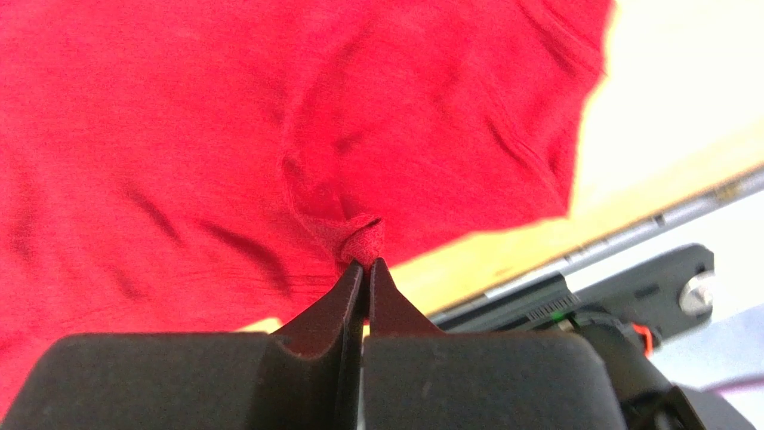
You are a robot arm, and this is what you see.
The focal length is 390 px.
In camera coordinates, the red shirt at (224,135) has a depth of 156 mm.
The lateral shift required before the jaws line up with the red shirt at (224,135) is 59 mm left.
